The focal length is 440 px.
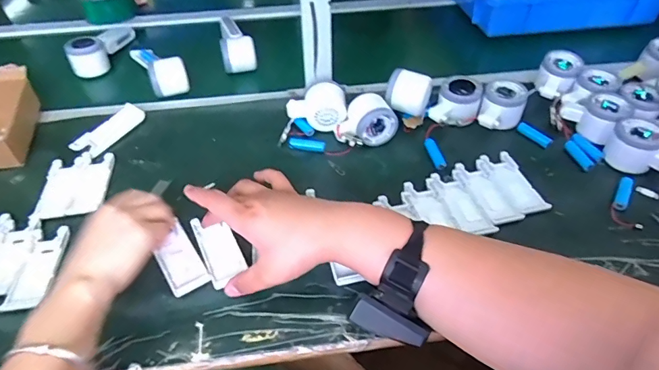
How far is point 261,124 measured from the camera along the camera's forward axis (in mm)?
637

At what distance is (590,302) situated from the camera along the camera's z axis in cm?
34.8

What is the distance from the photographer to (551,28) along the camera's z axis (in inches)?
31.76

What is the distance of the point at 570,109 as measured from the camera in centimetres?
62.2

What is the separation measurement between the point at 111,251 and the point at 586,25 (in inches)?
34.18

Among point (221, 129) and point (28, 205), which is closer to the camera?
point (28, 205)

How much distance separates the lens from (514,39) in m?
0.830

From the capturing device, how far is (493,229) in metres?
0.496

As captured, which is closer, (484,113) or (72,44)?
(484,113)

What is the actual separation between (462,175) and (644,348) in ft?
0.922

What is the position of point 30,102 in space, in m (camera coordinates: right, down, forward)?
(-0.449, -0.124, 0.657)

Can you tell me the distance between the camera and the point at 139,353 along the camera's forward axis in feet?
1.354

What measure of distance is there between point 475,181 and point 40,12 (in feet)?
3.692

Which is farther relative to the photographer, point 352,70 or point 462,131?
point 352,70

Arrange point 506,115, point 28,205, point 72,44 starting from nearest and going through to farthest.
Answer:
point 28,205, point 506,115, point 72,44

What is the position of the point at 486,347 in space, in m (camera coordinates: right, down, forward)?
(0.135, 0.139, 0.376)

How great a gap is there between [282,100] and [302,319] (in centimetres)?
35.8

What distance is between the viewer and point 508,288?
0.369 meters

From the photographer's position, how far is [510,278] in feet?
1.220

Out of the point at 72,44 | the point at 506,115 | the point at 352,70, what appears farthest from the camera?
the point at 352,70

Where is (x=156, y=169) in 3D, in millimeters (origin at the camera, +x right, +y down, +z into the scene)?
(-241, -21, 610)

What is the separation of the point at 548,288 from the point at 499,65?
25.15 inches

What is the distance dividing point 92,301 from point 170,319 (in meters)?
0.098
